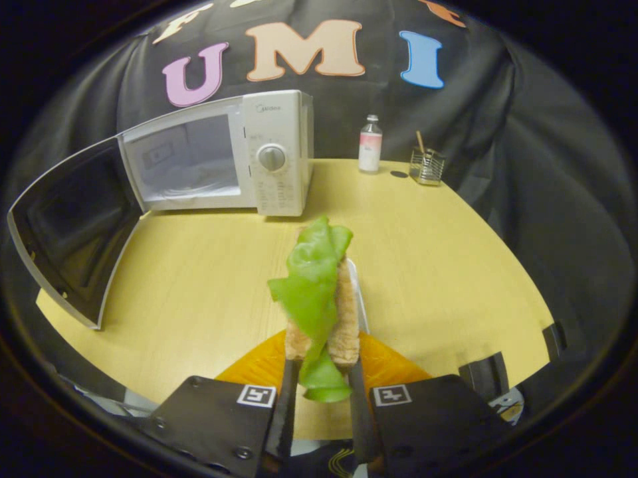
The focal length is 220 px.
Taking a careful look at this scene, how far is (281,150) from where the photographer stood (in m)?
0.30

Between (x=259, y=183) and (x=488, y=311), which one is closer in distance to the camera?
(x=488, y=311)

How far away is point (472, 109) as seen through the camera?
0.47 metres

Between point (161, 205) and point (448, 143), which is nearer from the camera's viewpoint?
point (161, 205)

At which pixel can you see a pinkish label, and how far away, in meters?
[369,153], 0.528 meters

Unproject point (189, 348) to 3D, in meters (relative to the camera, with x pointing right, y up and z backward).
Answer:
(-0.160, -0.151, -0.191)

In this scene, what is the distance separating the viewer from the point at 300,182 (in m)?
0.35

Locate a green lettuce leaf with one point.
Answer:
(315, 292)

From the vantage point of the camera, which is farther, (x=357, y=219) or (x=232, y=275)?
(x=357, y=219)

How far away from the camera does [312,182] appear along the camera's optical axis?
0.53 metres

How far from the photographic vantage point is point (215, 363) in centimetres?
18.2

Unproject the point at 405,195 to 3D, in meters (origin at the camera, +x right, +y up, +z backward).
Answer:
(0.215, 0.124, -0.489)

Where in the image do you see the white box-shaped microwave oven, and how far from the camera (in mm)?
(277, 153), 299 mm

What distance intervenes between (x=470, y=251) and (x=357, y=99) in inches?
22.67

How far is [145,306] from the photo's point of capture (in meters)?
0.23

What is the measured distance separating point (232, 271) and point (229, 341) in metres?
0.12

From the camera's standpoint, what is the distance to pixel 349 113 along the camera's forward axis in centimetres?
55.7

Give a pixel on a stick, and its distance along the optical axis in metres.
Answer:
[420,141], 0.549 metres

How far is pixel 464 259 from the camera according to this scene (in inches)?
12.39

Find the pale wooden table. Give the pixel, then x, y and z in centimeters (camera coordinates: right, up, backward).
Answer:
[195,292], at (-17.9, -8.6, -26.1)

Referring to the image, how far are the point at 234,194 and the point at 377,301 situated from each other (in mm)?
337

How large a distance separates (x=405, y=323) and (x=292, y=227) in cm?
26.2
